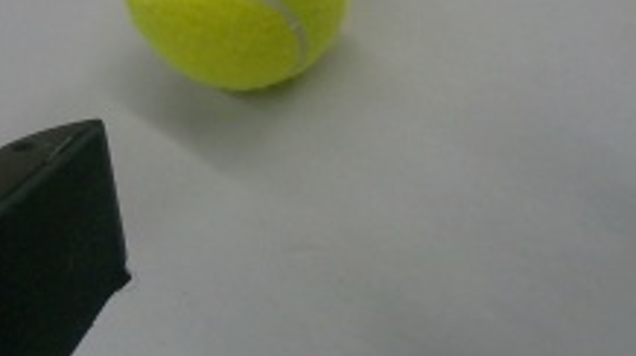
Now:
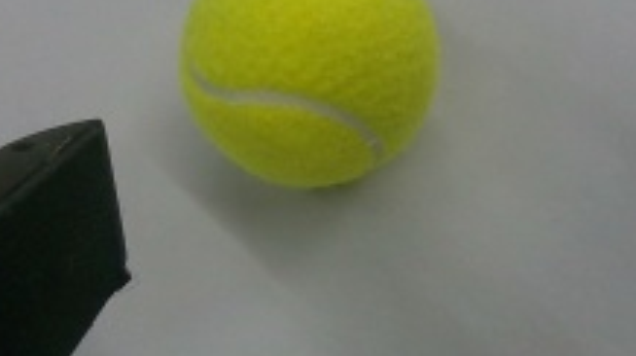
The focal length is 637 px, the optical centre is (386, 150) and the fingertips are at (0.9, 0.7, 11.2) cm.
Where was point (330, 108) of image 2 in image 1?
out of view
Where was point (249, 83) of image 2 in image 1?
out of view
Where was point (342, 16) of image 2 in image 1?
out of view
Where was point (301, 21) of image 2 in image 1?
out of view
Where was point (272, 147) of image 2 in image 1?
[206, 30]
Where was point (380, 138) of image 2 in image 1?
[302, 22]
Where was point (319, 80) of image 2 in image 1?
out of view
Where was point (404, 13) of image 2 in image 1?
out of view
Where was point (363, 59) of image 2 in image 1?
out of view
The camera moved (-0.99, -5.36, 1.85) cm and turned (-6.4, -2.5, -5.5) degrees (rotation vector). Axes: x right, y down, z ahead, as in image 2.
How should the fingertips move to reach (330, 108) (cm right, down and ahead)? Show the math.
In image 1: out of view, so can't triangulate
Depth ≈ 14.1 cm
Right of the camera = (x − centre x) × depth ÷ focal length = (330 − 386) × 14.1 ÷ 637 = -1.2 cm
Down from the camera = (y − centre y) × depth ÷ focal length = (108 − 150) × 14.1 ÷ 637 = -0.9 cm
From the fingertips = (right, down, depth) − fingertips = (-1.2, -0.9, 14.1) − (0.9, 0.7, 11.2) = (-2.1, -1.6, 2.9) cm
Between the fingers? no
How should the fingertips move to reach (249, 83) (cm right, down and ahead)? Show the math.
In image 1: out of view, so can't triangulate
Depth ≈ 14.0 cm
Right of the camera = (x − centre x) × depth ÷ focal length = (249 − 386) × 14.0 ÷ 637 = -3.0 cm
Down from the camera = (y − centre y) × depth ÷ focal length = (83 − 150) × 14.0 ÷ 637 = -1.5 cm
From the fingertips = (right, down, depth) − fingertips = (-3.0, -1.5, 14.0) − (0.9, 0.7, 11.2) = (-3.9, -2.2, 2.8) cm
Between the fingers? no
